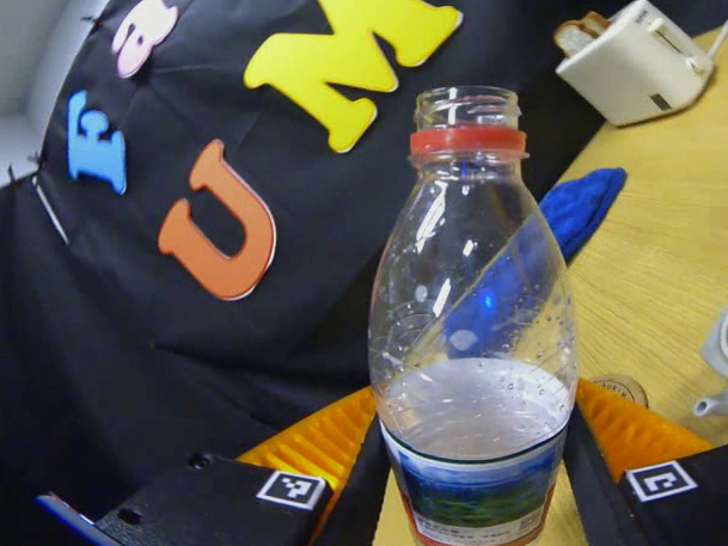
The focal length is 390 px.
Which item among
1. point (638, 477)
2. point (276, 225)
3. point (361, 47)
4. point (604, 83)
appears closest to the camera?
point (638, 477)

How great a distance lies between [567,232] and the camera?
38.7 cm

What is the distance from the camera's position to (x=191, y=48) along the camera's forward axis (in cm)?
64.1

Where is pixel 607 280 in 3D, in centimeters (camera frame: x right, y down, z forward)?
(22.1, 1.3, 29.9)

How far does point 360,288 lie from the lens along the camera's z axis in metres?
0.692

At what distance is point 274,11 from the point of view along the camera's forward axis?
0.564 m

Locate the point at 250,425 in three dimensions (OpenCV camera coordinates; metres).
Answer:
(-0.282, 0.394, 0.793)

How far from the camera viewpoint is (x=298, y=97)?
0.608 metres

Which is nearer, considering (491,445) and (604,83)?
(491,445)

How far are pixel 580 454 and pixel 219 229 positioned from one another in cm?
76.3

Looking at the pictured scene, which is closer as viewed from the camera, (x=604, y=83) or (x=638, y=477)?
(x=638, y=477)

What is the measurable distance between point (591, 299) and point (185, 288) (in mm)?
785

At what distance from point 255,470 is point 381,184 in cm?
58.1

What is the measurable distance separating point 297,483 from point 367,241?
1.931 feet

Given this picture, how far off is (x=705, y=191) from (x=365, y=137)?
0.513m

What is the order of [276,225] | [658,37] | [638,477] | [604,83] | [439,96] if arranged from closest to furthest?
[638,477] → [439,96] → [658,37] → [604,83] → [276,225]

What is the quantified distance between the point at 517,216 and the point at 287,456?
0.095 m

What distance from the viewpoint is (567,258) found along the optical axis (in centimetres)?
39.0

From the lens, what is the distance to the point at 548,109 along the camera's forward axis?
53.1cm

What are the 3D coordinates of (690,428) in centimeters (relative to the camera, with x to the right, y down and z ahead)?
(15.8, 10.4, 13.1)

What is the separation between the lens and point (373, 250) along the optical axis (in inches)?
25.90

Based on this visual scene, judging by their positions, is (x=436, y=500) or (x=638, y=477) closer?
(x=638, y=477)

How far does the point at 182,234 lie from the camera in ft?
2.535
